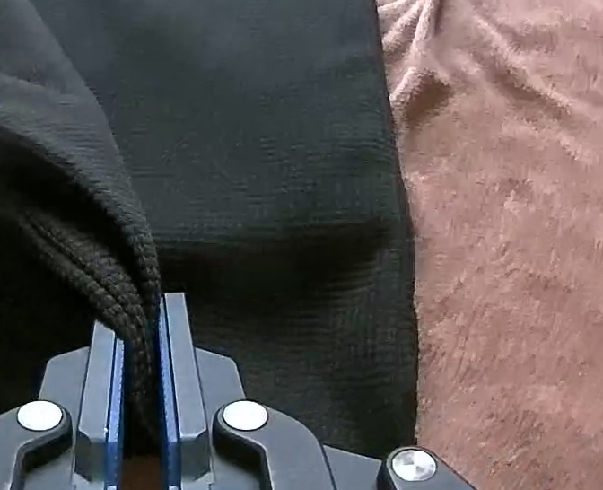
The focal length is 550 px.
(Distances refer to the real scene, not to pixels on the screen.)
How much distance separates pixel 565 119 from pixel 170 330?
0.560 feet

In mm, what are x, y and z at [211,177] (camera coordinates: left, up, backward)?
(29, 22, -183)

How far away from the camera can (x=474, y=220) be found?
18.7 cm

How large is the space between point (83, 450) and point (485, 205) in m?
0.153

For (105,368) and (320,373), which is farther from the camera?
(320,373)

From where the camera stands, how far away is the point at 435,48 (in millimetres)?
223

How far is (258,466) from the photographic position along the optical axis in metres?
0.079

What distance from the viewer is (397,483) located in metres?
0.075

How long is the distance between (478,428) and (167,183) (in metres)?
0.124

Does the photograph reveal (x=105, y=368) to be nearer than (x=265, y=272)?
Yes

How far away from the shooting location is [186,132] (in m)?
0.194

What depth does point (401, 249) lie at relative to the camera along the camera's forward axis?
0.570ft

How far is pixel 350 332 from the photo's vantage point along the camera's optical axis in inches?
6.30

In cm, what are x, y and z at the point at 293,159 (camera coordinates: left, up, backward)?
(0.2, 2.8, -18.8)

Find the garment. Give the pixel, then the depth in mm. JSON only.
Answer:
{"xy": [219, 30], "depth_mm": 219}

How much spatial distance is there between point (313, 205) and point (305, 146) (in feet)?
0.081

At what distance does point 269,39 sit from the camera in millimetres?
217

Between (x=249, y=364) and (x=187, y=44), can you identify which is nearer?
(x=249, y=364)
